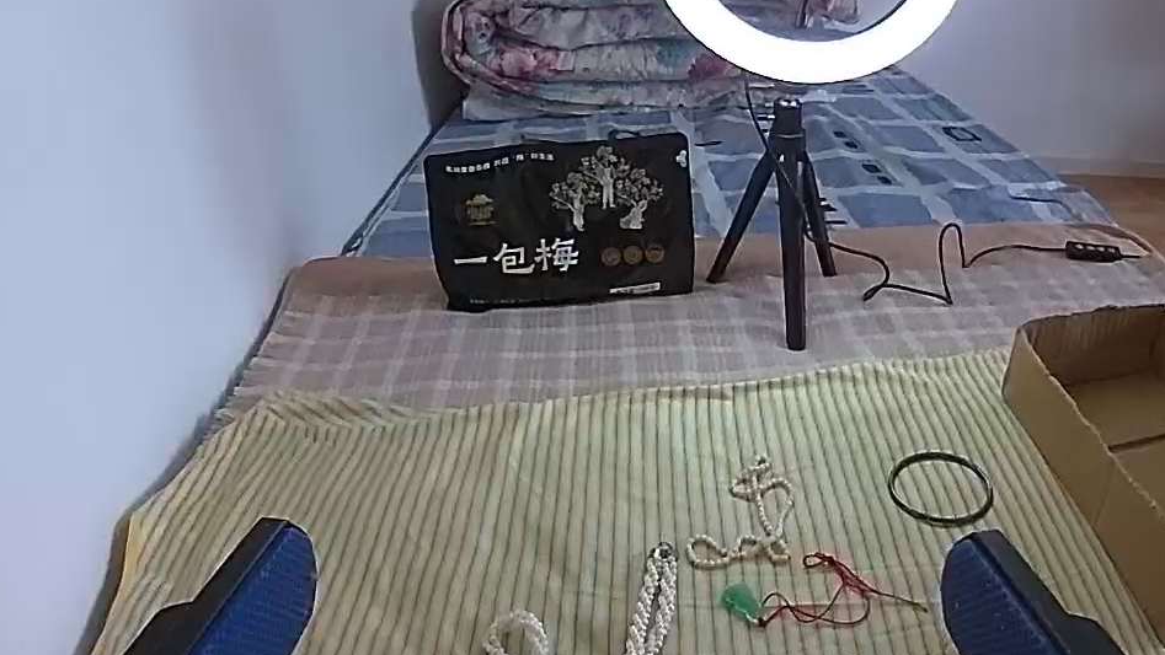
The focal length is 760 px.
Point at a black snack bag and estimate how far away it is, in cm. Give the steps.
Position in the image: (532, 224)
Edges: (430, 231), (692, 209)
Apparent span = √((692 - 430)² + (231 - 209)²) = 263 px
Physical span ≈ 23.3 cm
Depth = focal length · physical span / apparent span = 760 · 23.3 / 263 = 67.3 cm
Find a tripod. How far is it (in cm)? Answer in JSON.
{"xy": [785, 157], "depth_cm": 61.0}
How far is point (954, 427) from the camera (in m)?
0.500
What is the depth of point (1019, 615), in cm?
8.2
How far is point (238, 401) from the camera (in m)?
0.556
